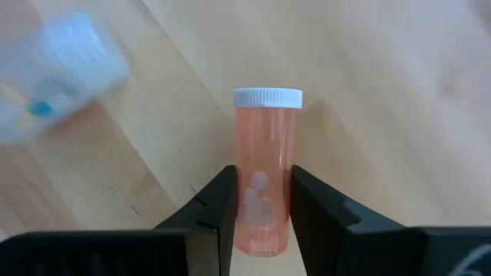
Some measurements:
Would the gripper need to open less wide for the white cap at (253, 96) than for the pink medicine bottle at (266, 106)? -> Yes
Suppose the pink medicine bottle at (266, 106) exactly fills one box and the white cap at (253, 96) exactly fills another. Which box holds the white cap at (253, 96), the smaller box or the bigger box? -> The smaller box
